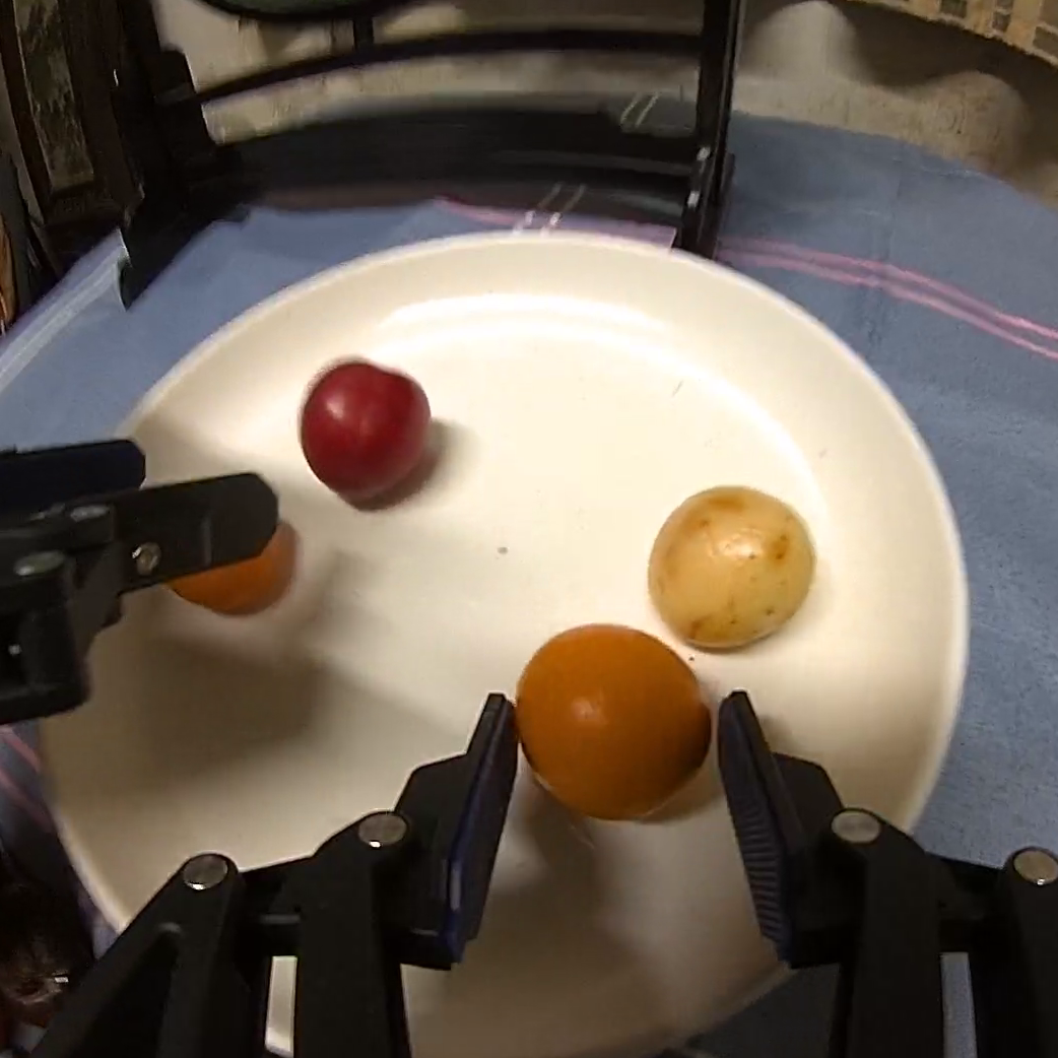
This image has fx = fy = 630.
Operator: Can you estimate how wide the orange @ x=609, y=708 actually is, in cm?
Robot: From the image, the width of the orange @ x=609, y=708 is estimated at 3.5 cm.
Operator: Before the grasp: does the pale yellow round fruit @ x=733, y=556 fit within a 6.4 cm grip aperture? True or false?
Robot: true
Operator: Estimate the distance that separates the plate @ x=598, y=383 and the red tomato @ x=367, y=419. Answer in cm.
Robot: The straight-line distance between the plate @ x=598, y=383 and the red tomato @ x=367, y=419 is 7.8 cm.
